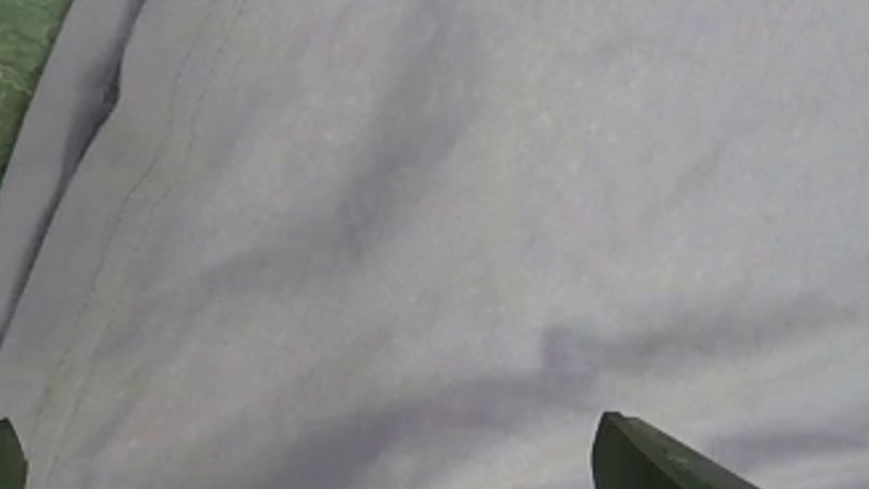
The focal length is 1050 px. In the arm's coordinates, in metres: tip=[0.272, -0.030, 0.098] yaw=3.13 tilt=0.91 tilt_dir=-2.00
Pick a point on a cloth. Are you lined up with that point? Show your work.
Cloth: pixel (562, 49)
Going straight down, the gripper lands at: (125, 377)
Error right in the image ≈ 0.117 m
Error up in the image ≈ 0.078 m
Image right, in the arm's axes = (cos(yaw), sin(yaw)) = (cos(3.13), sin(3.13)) = (-1.000, 0.012)
Image up, in the arm's axes = (-sin(yaw), cos(yaw)) = (-0.012, -1.000)
Move = error right × image right + error up × image up = 0.117 × (-1.000, 0.012) + 0.078 × (-0.012, -1.000) = (-0.118, -0.077) m
Goal = tip + move = (0.272, -0.030) + (-0.118, -0.077) = (0.154, -0.107) m
Length of the move = √((-0.118)² + (-0.077)²) = 0.141 m
Lined up (within 0.02 m)? 0.141 ≥ 0.02, so no
